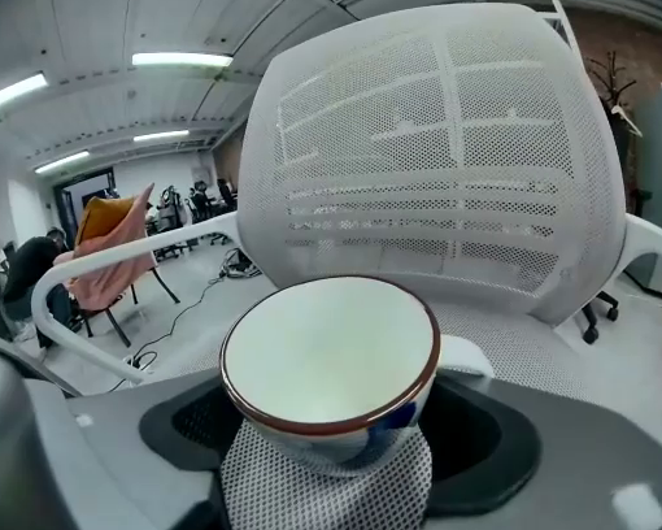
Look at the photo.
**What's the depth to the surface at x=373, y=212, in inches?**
approx. 8.9 inches

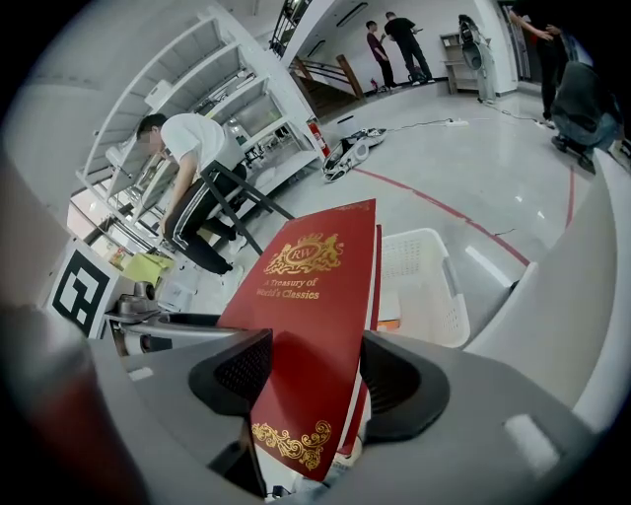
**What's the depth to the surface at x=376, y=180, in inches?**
approx. 32.5 inches

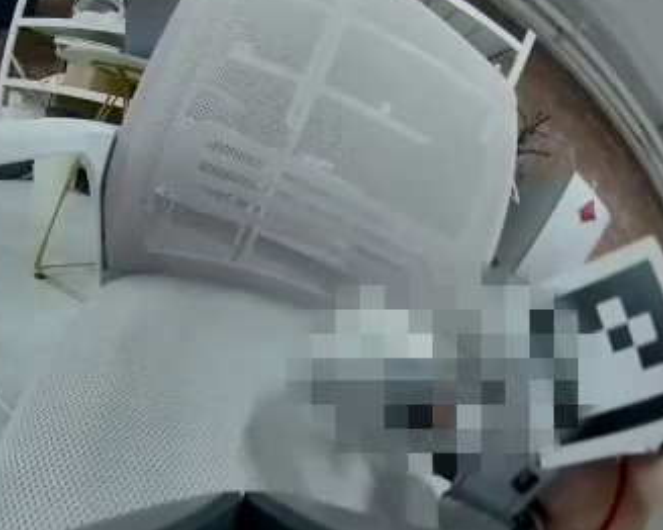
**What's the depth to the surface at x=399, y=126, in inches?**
approx. 14.2 inches

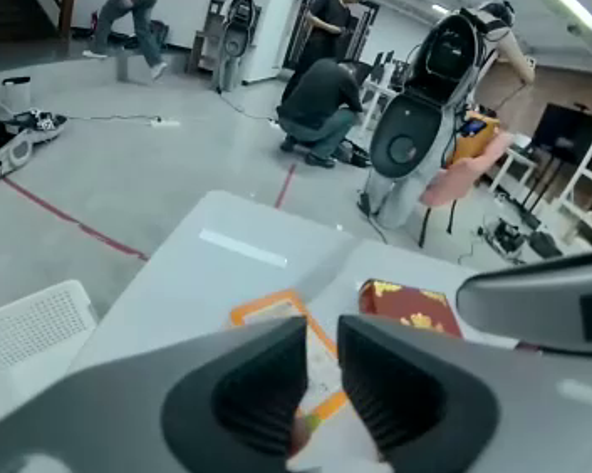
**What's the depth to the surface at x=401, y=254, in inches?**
approx. 23.5 inches

